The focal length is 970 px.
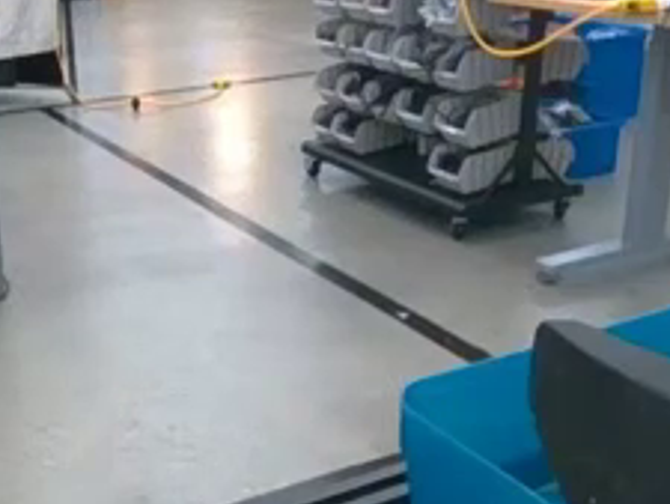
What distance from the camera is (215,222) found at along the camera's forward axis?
10.814ft

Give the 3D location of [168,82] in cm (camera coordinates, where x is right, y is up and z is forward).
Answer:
(-85.4, 86.7, 484.3)

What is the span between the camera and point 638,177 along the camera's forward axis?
3.07 m

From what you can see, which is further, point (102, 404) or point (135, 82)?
point (135, 82)

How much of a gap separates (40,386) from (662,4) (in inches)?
68.94

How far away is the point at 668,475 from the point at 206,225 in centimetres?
320.3

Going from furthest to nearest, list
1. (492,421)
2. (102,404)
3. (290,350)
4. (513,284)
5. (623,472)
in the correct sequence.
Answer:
(513,284), (290,350), (102,404), (492,421), (623,472)

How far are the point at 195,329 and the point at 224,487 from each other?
0.70 meters

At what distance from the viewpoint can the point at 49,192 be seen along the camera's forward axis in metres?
3.49

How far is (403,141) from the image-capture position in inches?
143.22

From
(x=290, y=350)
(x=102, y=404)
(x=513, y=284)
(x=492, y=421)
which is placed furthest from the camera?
(x=513, y=284)

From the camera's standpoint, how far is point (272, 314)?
2669 millimetres

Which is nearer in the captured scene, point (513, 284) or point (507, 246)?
point (513, 284)

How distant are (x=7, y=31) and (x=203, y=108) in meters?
1.17

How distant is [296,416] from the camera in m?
2.21

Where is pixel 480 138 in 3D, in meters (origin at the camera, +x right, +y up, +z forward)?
(0.449, 0.369, 3.263)

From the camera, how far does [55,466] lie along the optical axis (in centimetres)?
195.6

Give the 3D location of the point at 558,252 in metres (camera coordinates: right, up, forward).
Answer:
(0.661, 0.005, 3.181)

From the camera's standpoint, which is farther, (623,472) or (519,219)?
(519,219)

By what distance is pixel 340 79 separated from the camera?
143.34 inches

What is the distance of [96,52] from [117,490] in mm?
3529

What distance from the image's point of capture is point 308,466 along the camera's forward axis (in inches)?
79.89

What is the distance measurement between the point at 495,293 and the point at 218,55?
8.783 feet
